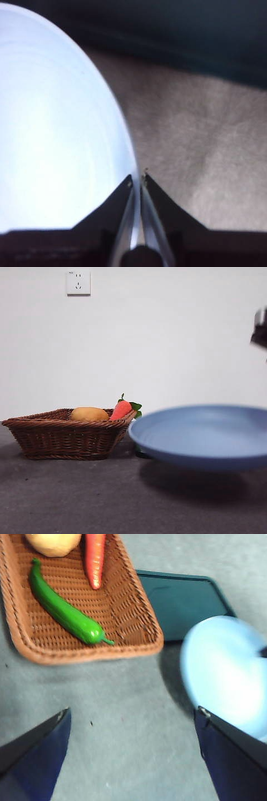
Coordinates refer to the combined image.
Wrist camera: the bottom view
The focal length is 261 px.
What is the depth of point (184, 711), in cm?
40.2
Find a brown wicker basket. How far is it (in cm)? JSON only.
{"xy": [135, 619], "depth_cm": 38.8}
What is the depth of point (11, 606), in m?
0.284
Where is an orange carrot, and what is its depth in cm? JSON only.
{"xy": [95, 552], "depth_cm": 41.3}
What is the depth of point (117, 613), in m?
0.408
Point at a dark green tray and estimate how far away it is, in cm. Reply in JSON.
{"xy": [182, 602], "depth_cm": 52.7}
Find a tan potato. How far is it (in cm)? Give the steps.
Pixel: (52, 538)
Edges: (28, 540), (79, 540)
Apparent size = 79 - 28 = 51 px
Physical size: about 7.7 cm
Depth = focal length * physical size / apparent size = 261 * 7.7 / 51 = 39.4 cm
